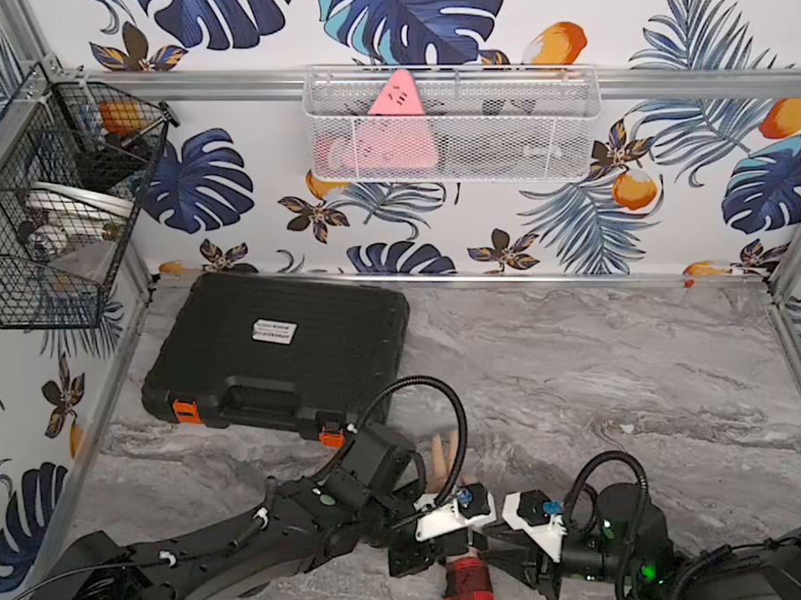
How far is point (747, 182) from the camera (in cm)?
111.5
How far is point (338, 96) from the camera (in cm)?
94.5
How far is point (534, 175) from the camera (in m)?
0.934
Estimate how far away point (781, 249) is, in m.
1.225
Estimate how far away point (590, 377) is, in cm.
111.1
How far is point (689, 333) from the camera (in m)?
1.170
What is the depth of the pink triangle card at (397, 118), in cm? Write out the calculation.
Edge pixels: (397, 68), (397, 169)
True span ≈ 13.6 cm
Span in the image = 169 - 68 = 101 px
Focal length ≈ 670 px
Depth = focal length * true span / span in the image = 670 * 13.6 / 101 = 90.2 cm
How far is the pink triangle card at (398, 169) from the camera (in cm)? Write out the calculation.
Edge pixels: (361, 169), (434, 169)
True span ≈ 10.0 cm
Span in the image = 434 - 361 = 73 px
Depth = focal length * true span / span in the image = 670 * 10.0 / 73 = 91.8 cm
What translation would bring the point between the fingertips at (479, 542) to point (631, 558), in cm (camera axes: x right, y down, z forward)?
15.0, -2.1, -13.5
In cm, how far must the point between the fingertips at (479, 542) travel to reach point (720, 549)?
30.6
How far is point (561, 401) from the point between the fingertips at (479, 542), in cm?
31.8
